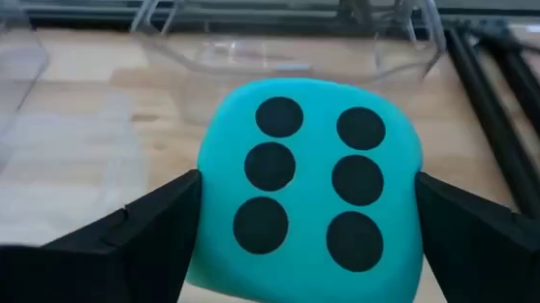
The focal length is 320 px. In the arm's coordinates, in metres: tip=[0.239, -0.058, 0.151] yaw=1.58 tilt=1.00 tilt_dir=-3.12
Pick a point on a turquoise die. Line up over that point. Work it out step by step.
Turquoise die: pixel (309, 188)
Spot straight below the gripper: (307, 183)
Error right in the image ≈ 0.000 m
Error up in the image ≈ -0.006 m
Image right, in the arm's axes = (cos(yaw), sin(yaw)) = (cos(1.58), sin(1.58)) = (-0.009, 1.000)
Image up, in the arm's axes = (-sin(yaw), cos(yaw)) = (-1.000, -0.009)
Move = error right × image right + error up × image up = 0.000 × (-0.009, 1.000) + (-0.006) × (-1.000, -0.009) = (0.006, 0.000) m
Goal = tip + move = (0.239, -0.058) + (0.006, 0.000) = (0.245, -0.058) m
Length of the move = √(0.006² + 0.000²) = 0.006 m
Lined up before the move (within 0.02 m)? 0.006 < 0.02, so yes
